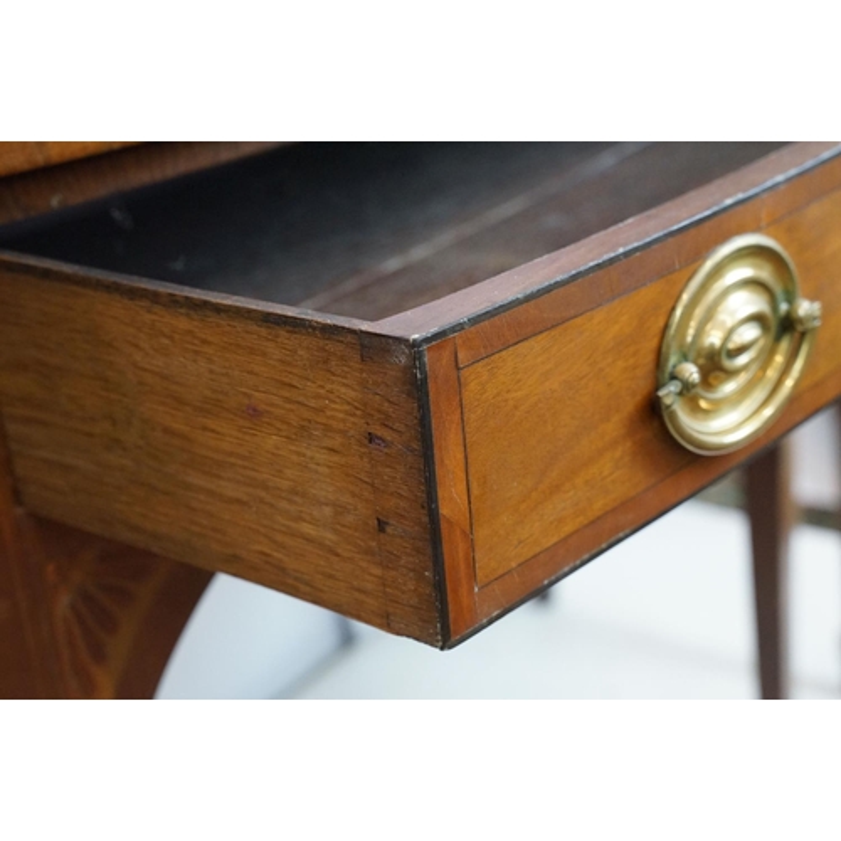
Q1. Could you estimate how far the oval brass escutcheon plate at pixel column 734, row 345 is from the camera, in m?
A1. 0.576

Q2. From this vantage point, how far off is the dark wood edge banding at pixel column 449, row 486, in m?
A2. 0.506

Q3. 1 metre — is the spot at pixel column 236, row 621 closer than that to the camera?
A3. yep

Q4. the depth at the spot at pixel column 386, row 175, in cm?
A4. 73.3

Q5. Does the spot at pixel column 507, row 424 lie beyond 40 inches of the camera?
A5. nope

